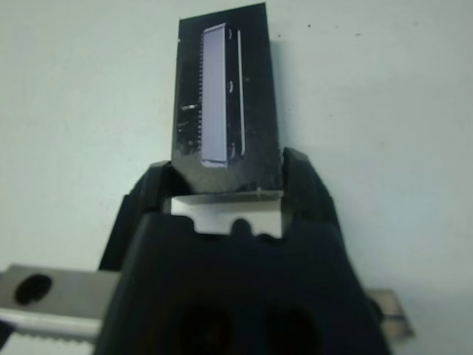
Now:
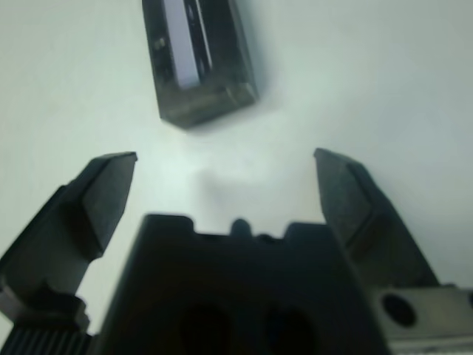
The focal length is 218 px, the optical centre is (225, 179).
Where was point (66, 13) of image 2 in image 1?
[84, 40]
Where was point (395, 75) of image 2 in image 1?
[427, 210]
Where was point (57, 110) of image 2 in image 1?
[42, 141]
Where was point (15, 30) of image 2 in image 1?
[19, 37]
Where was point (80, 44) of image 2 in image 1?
[93, 78]
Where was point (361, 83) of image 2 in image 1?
[394, 210]
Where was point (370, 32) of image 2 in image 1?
[405, 160]
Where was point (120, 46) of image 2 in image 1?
[139, 96]
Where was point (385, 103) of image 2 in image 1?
[416, 238]
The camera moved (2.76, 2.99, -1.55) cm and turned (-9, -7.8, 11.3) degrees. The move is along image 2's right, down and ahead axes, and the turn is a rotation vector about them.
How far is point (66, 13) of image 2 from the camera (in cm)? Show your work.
Same point in image 1: (84, 40)
Lens distortion: too large to triangulate
Depth: about 19.0 cm
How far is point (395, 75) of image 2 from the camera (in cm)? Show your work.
Same point in image 1: (427, 210)
Lens distortion: small
Corrected for the turn = (427, 210) rotated by (9, 7.8, -11.3) degrees = (491, 128)
Shift in x = 491 - 395 = 96 px
Pixels from centre = 491 - 225 = 266 px
Depth = (focal length * move right - pixels from centre * move ahead) / shift = (218 * 2.76 - 266 * (-1.55)) / 96 = (601.68 - (-412.3)) / 96 = 1013.98 / 96 = 10.6 cm
